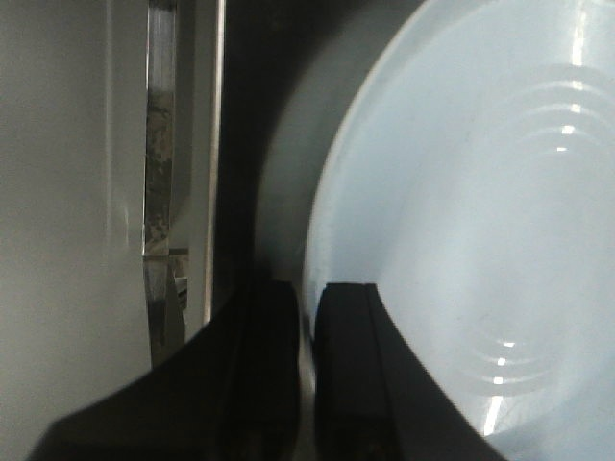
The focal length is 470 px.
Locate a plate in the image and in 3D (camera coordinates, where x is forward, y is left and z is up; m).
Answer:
(461, 241), at (0.141, -0.049, -0.010)

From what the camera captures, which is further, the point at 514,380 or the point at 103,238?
the point at 103,238

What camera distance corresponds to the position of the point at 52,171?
0.83 meters

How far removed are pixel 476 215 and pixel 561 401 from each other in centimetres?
7.3

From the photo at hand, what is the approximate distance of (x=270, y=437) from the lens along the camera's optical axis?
70 millimetres

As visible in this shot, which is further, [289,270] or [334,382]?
[289,270]

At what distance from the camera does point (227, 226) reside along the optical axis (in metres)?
0.12

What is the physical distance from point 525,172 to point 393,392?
96 mm

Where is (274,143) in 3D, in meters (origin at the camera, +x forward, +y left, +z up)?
(0.117, 0.005, 0.016)

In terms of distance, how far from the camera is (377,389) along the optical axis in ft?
0.24

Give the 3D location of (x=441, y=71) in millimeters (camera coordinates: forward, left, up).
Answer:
(128, -39, 37)

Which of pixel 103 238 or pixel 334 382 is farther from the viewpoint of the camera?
pixel 103 238

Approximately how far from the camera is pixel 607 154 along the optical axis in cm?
14.7

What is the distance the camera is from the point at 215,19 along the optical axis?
0.356 ft

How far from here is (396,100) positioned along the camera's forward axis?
12.6 cm

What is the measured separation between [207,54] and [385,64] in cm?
4.5

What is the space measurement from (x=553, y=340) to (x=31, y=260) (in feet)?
2.87

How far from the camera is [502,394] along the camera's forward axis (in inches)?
5.97
